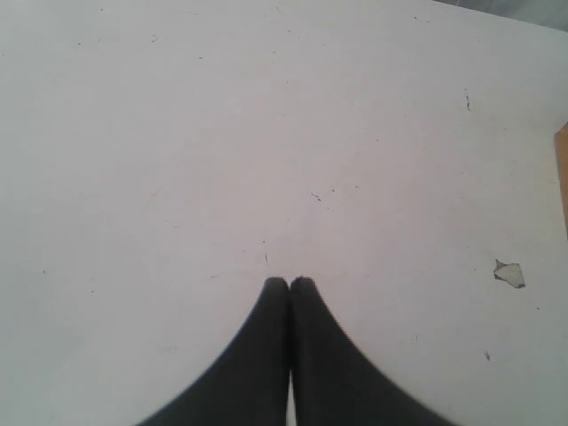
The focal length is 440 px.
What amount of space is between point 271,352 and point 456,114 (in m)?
0.407

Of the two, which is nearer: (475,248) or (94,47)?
(475,248)

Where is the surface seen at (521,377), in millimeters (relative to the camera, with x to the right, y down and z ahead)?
(135, 104, 249)

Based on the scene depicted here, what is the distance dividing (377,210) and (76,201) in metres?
0.208

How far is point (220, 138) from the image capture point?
35.3cm

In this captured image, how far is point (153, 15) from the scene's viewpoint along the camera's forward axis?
1.563 feet

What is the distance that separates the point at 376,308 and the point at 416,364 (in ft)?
0.122

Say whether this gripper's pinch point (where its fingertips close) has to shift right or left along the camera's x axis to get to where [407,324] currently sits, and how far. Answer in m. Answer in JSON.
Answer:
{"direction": "right", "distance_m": 0.073}

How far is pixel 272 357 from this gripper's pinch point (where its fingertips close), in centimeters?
4.2

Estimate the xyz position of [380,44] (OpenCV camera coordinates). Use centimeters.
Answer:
(11.3, -17.3, 51.2)

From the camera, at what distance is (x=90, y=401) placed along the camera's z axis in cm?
20.5

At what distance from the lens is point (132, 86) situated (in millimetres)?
384

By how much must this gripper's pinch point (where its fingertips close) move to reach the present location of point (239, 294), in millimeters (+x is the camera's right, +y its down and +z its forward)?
(-27, 28, 137)

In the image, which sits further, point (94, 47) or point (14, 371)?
point (94, 47)

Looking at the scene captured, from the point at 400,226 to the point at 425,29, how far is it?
0.350 m

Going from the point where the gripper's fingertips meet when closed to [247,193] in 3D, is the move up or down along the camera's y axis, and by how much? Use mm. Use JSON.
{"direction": "up", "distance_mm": 31}

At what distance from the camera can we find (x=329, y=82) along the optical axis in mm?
438

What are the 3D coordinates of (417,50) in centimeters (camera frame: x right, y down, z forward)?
(15.8, -16.8, 51.6)

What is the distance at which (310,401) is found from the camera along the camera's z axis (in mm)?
65

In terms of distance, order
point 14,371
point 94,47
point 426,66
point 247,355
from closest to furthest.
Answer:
point 247,355 → point 14,371 → point 94,47 → point 426,66

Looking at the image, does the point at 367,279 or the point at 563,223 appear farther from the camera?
the point at 563,223

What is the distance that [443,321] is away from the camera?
0.267m

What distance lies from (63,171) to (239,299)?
15.4 cm

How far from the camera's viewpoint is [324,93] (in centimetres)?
42.3

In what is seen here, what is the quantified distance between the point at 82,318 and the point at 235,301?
8.1 centimetres

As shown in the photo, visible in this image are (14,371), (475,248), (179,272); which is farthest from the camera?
(475,248)

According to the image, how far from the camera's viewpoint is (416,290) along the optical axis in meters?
0.280
